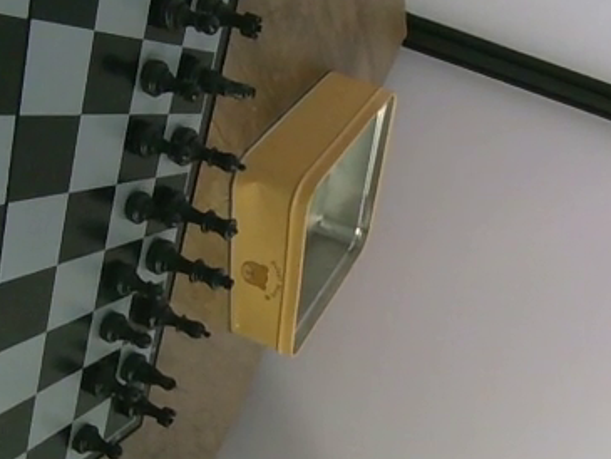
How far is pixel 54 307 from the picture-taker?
0.297 metres

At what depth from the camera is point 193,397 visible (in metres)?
0.539

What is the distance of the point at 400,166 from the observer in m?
0.784

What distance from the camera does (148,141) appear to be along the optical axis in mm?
309

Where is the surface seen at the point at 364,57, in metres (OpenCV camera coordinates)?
(0.058, -0.164, 0.651)

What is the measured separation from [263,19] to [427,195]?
0.389 metres

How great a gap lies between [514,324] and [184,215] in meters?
0.475

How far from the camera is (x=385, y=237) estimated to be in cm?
75.9

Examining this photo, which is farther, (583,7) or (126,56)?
(583,7)

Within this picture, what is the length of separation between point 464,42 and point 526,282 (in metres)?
0.298

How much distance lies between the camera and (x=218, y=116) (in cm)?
41.6

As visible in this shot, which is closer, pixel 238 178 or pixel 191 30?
pixel 191 30

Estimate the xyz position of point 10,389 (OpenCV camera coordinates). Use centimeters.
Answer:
(-12.2, 6.7, 28.7)

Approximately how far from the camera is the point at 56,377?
0.316 meters

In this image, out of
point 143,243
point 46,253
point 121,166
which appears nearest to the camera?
point 46,253

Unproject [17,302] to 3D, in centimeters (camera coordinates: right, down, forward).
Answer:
(-11.2, 2.9, 27.3)

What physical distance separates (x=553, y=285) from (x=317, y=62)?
0.373 meters

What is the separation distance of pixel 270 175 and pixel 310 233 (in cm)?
22.2

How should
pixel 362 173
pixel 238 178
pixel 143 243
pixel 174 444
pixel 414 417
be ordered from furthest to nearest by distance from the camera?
pixel 414 417 > pixel 362 173 > pixel 174 444 > pixel 238 178 > pixel 143 243

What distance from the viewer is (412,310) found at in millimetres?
728

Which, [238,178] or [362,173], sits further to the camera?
[362,173]

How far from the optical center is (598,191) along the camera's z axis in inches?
28.98

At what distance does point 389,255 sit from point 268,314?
259 millimetres
